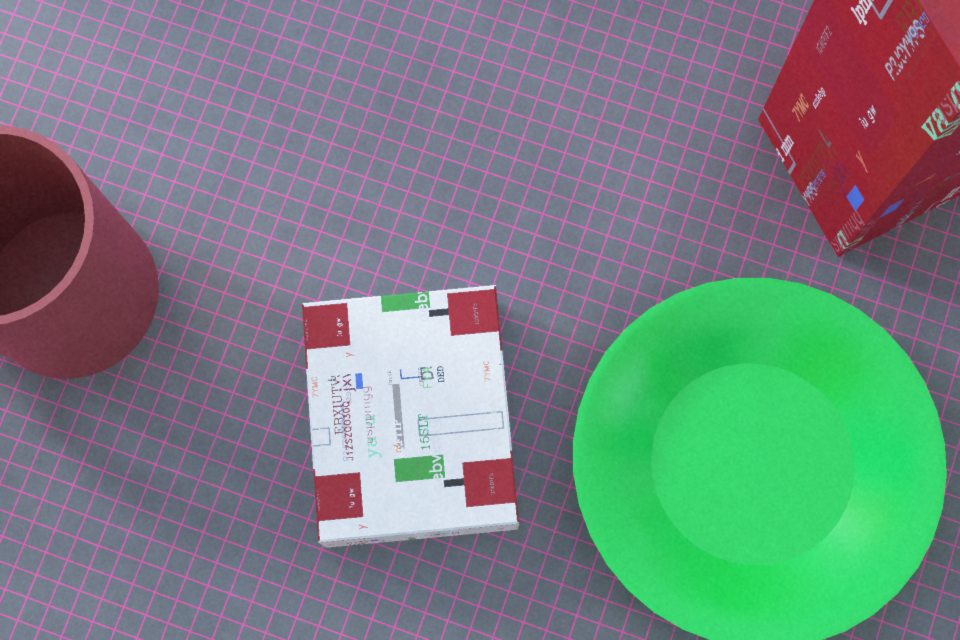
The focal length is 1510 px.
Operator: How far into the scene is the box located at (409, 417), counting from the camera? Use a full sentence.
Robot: The camera's distance to the box located at (409, 417) comes out to 57.5 centimetres.
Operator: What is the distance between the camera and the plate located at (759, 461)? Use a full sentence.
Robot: The estimated depth of the plate located at (759, 461) from the camera is 59.4 centimetres.
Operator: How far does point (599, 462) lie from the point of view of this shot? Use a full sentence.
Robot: Point (599, 462) sits 58.4 centimetres from the camera.
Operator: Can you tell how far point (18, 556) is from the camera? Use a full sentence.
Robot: The range from the camera to point (18, 556) is 59.5 centimetres.
